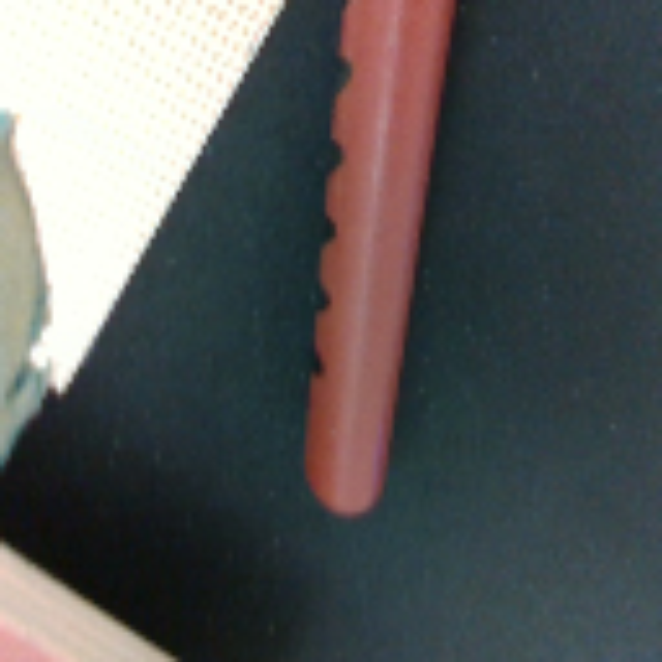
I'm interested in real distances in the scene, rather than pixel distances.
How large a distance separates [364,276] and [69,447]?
8.1 cm

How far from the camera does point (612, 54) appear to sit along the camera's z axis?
114 millimetres

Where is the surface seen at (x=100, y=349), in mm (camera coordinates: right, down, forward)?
(-51, 2, 142)

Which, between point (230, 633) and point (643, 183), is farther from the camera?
point (230, 633)

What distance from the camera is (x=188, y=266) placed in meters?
0.135

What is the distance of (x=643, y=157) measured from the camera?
121 millimetres

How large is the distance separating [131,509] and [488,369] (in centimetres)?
9.1

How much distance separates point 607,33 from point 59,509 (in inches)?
5.73

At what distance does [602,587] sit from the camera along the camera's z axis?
16.8 cm

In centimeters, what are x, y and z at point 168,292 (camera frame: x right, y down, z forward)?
(-3.5, -0.7, 13.7)

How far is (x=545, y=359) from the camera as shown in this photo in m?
0.139

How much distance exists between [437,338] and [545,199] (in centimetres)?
3.1

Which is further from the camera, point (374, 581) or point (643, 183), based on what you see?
point (374, 581)

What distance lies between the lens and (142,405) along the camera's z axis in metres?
0.148

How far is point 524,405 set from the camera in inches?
5.68

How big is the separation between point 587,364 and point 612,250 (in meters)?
0.021

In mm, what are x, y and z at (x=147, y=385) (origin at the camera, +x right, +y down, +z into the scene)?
(-42, 8, 146)

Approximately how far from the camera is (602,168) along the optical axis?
0.399ft

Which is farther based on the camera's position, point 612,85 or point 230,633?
point 230,633

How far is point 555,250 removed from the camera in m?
0.129

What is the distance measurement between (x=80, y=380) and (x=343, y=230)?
0.069 meters
